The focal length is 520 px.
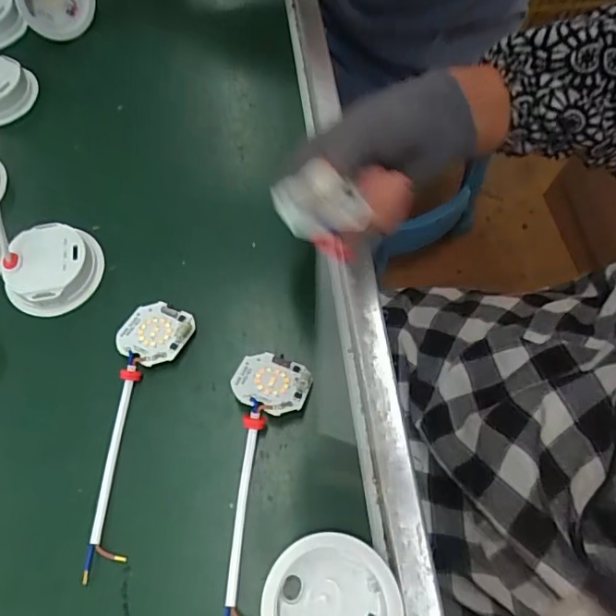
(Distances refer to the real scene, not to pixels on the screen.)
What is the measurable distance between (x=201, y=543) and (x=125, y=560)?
0.045 metres

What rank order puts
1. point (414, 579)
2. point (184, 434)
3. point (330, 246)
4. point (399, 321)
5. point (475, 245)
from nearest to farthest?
point (330, 246) < point (414, 579) < point (184, 434) < point (399, 321) < point (475, 245)

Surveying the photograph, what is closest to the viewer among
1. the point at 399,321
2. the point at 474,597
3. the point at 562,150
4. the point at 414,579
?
the point at 414,579

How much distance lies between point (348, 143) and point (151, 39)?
1.699 feet

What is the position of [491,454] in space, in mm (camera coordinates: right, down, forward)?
(144, 115, 431)

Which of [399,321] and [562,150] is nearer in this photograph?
[562,150]

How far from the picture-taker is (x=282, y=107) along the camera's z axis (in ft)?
2.223

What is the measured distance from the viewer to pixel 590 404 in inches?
14.91

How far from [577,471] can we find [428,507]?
5.70 inches

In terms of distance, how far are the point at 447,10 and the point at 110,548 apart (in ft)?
2.078

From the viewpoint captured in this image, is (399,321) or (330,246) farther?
(399,321)

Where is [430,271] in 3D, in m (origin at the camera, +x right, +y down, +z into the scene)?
(0.292, -0.092, 1.265)

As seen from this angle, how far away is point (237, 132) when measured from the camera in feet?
1.449

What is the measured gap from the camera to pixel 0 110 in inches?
16.74

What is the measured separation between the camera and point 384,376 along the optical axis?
0.347 meters

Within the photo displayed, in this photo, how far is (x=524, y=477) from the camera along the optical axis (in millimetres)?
419

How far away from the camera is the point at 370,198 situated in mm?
298

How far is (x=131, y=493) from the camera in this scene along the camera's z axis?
0.321 m

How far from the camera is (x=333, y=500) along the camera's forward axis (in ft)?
1.094

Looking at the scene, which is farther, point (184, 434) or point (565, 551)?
point (565, 551)

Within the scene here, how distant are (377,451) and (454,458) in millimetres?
141

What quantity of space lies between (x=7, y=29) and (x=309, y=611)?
54.0 cm

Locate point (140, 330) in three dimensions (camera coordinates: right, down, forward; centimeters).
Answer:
(-11.7, 1.5, 35.7)
